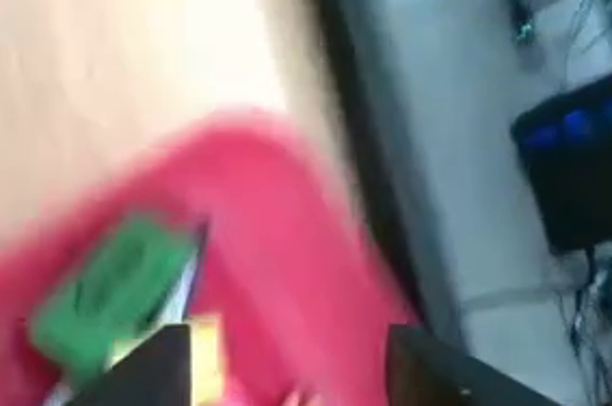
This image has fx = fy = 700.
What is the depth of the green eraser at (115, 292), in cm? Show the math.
True span ≈ 4.5 cm
Opposite edges: (53, 360), (172, 231)
Span in pixels = √((172 − 53)² + (360 − 231)²) = 176 px
Distance = focal length × true span ÷ span in pixels = 700 × 4.5 ÷ 176 = 17.9 cm
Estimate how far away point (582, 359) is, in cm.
206.8
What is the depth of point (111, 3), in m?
0.210
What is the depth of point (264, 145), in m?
0.176
